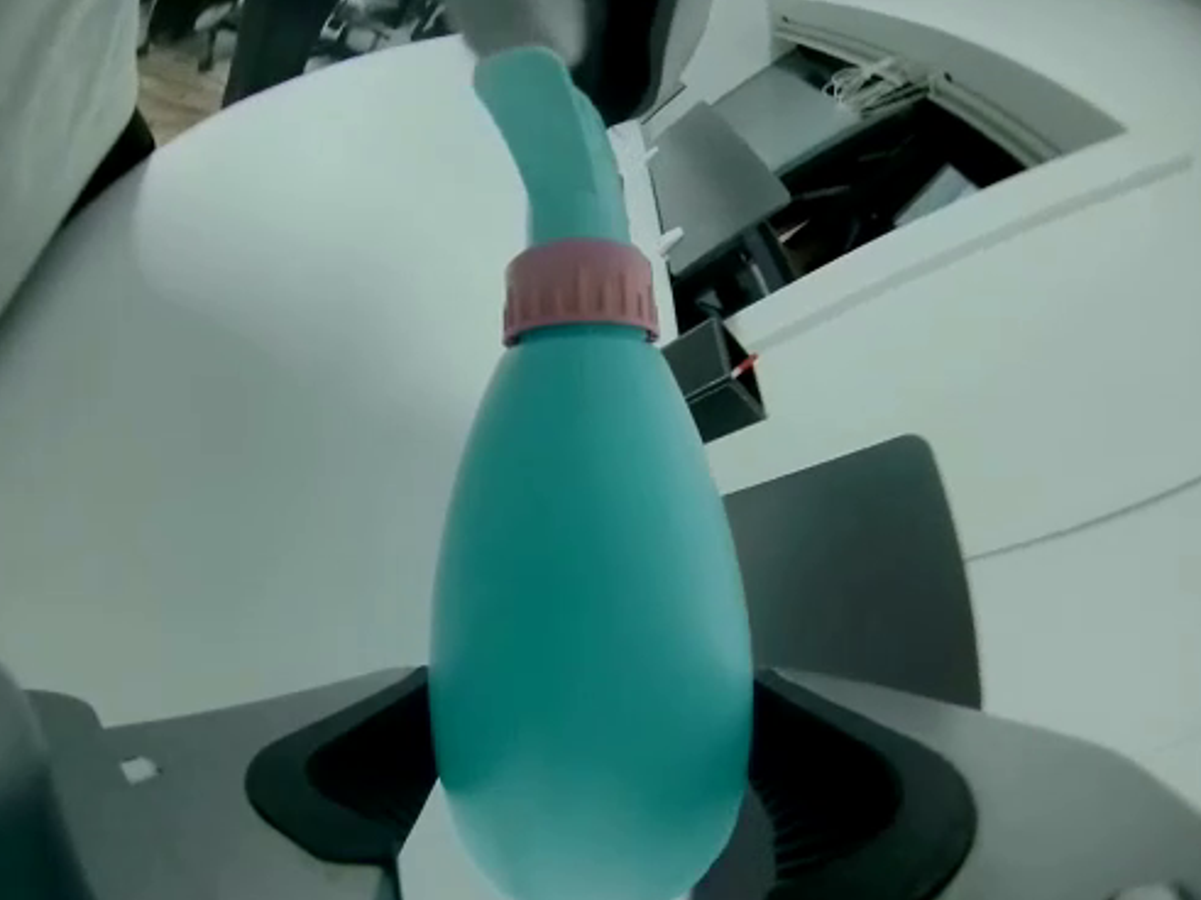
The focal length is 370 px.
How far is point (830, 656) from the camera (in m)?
0.24
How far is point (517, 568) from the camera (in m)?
0.07
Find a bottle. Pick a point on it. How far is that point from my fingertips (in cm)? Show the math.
Where the fingertips would meet: pixel (569, 649), depth: about 10.7 cm
Bottle: pixel (588, 644), depth: about 6.6 cm
Forward = object depth - fingertip depth = 6.6 - 10.7 = -4.1 cm
Right of the fingertips: about 0.6 cm
Down from the fingertips: about -2.1 cm
Total distance = sqrt(forward^2 + right^2 + down^2) = sqrt((-4.1)^2 + 0.6^2 + (-2.1)^2) = 4.6 cm
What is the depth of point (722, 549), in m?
0.08
